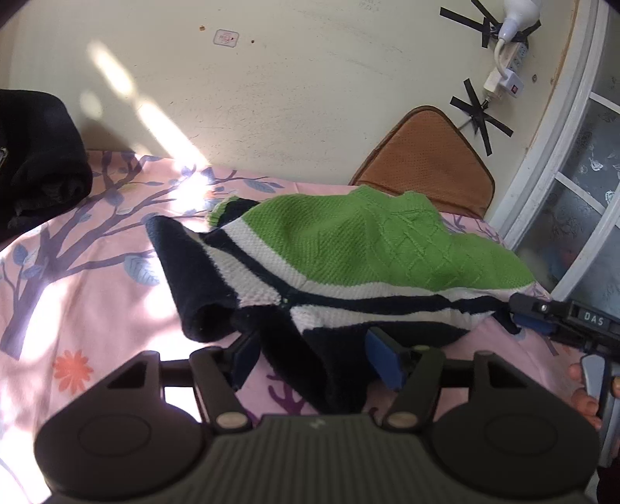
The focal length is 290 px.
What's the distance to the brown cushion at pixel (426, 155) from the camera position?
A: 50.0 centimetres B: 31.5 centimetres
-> A
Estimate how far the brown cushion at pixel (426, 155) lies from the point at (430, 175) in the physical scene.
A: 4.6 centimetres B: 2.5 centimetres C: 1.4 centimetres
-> A
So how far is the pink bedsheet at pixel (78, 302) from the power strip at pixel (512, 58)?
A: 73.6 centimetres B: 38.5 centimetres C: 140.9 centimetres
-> A
